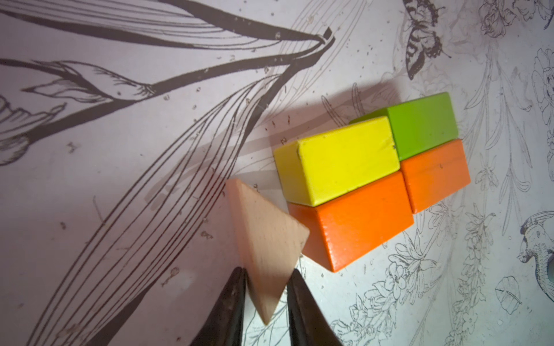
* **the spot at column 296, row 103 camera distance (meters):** 0.12
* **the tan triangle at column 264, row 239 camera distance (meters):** 0.08
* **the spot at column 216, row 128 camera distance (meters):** 0.11
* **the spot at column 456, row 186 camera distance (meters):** 0.12
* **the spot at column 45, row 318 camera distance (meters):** 0.08
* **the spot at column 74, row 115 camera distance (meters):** 0.08
